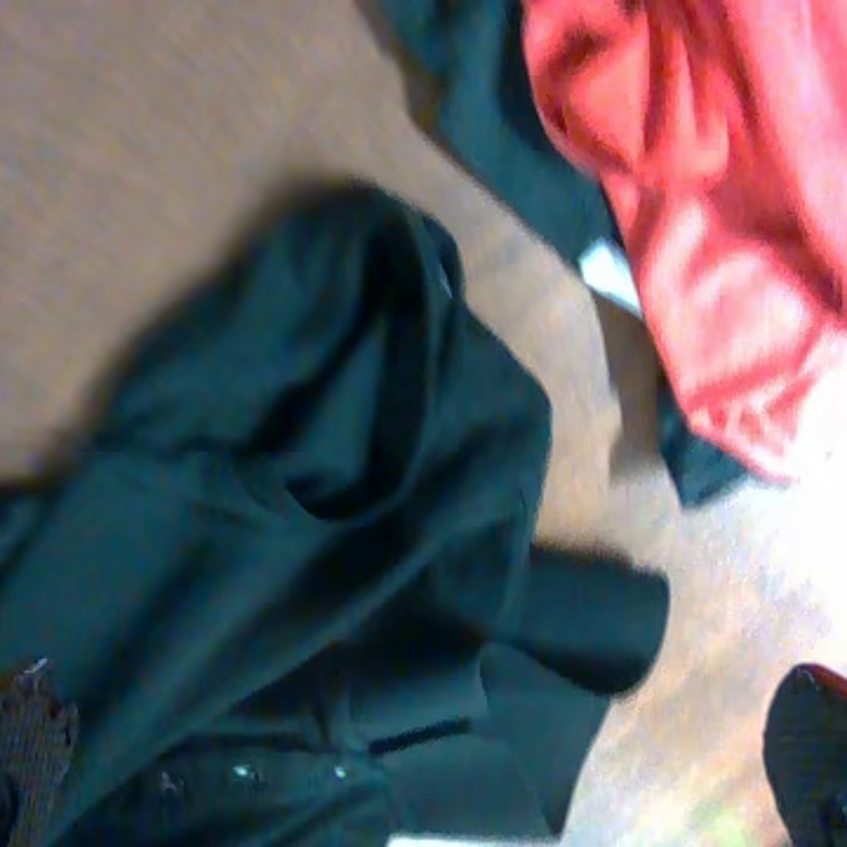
Operator: From the camera's perspective on the wrist, up or down to point at the black cloth at x=459, y=34?
Robot: Nudge it up.
Operator: How far should you strafe to line up with the black cloth at x=459, y=34?
Robot: Roughly 0.013 m right.
Operator: From the tips of the fingers, how far is it to the black garment at x=309, y=636?
Robot: I'd put it at 0.225 m.
Operator: What distance along the pointing axis separates the jaws from the black cloth at x=459, y=34?
Robot: Estimated 0.201 m.
